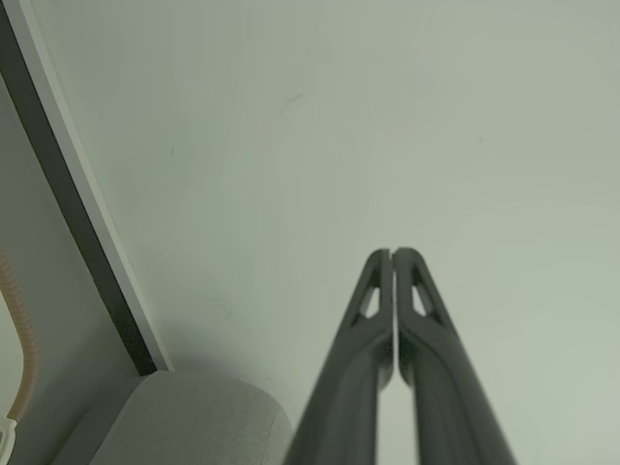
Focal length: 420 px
<question>Please compute the straight-line distance between the point at [91, 372] and the point at [62, 156]. (Unit: centimetres)</question>
<answer>36.8</answer>
<question>The point at [390, 218] or the point at [559, 58], which one's closer?</question>
<answer>point at [559, 58]</answer>
<question>How far off is the point at [62, 156] from whoever took this picture (centimetres)?</question>
<answer>64.4</answer>
<question>Estimate the camera's range to the point at [122, 348]. (Unit: centimetres)</question>
<answer>85.6</answer>
<question>Which is further into the scene, the point at [91, 372] or the point at [214, 5]?</question>
<answer>point at [91, 372]</answer>
<question>Any idea how far the point at [555, 39] is from the point at [559, 58] (centimetres)?</question>
<answer>2.3</answer>
<question>distance from camera to the point at [555, 39] (centimetres)?</question>
<answer>44.0</answer>
<question>Between the point at [214, 5] and the point at [390, 218], how far is it (centimetres)?</question>
<answer>34.9</answer>
